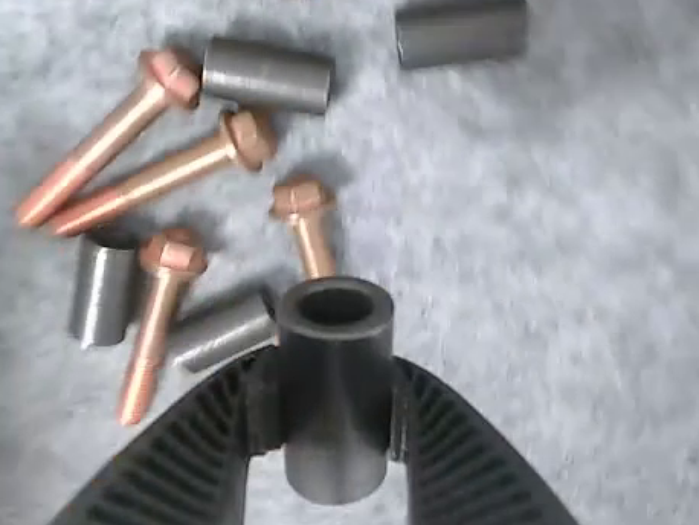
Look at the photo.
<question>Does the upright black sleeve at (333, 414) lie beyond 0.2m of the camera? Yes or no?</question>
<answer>no</answer>
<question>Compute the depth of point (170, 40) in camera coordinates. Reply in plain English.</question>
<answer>Approximately 0.20m.</answer>
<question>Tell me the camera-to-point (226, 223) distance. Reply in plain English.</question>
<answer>Roughly 0.22m from the viewpoint.</answer>
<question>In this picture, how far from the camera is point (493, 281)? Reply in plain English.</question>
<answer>That's 0.22m.</answer>
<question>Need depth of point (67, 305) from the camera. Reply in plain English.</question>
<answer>Looks like 0.23m.</answer>
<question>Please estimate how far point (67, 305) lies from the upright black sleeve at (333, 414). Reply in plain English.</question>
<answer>Close to 0.15m.</answer>
